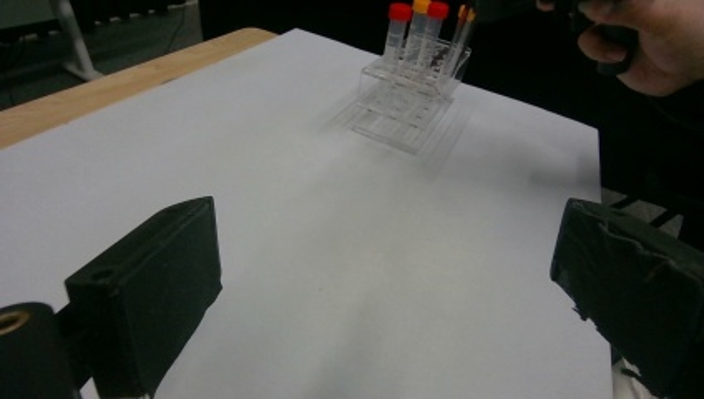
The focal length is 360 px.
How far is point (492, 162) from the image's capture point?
403 mm

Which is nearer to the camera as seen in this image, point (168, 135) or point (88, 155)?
point (88, 155)

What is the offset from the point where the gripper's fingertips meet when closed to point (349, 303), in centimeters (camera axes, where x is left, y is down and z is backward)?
(1.1, 6.3, -13.4)

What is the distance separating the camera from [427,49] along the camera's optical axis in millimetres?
409

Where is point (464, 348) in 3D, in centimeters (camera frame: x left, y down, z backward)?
(-7.3, 9.7, -23.5)

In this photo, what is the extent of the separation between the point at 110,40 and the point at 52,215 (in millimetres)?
2087

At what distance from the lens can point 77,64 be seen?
1510mm

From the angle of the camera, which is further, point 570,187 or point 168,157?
point 570,187

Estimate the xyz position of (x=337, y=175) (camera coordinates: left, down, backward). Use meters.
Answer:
(0.014, -0.024, -0.347)

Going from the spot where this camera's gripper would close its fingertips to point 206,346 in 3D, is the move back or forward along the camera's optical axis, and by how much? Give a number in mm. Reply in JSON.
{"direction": "forward", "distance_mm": 99}

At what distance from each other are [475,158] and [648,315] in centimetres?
35.2

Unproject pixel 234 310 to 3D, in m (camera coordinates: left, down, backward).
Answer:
(0.076, 0.071, -0.233)

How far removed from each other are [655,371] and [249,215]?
268mm

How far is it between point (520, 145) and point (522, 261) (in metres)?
0.19

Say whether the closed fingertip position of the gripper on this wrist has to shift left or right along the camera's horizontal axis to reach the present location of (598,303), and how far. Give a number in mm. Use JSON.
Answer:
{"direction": "right", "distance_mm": 44}

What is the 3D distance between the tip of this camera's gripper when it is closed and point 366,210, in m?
0.20

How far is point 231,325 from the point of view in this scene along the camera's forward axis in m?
0.23

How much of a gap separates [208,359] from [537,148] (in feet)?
1.36

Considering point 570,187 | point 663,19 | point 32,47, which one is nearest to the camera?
point 663,19

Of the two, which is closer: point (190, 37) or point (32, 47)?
point (32, 47)

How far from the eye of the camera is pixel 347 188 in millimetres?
336

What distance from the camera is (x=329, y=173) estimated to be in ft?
1.14

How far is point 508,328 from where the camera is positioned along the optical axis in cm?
25.0

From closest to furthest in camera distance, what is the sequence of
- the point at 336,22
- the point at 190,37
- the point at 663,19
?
1. the point at 663,19
2. the point at 336,22
3. the point at 190,37

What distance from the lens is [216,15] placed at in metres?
1.38

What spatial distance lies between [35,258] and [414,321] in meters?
0.26

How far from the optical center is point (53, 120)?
0.38m
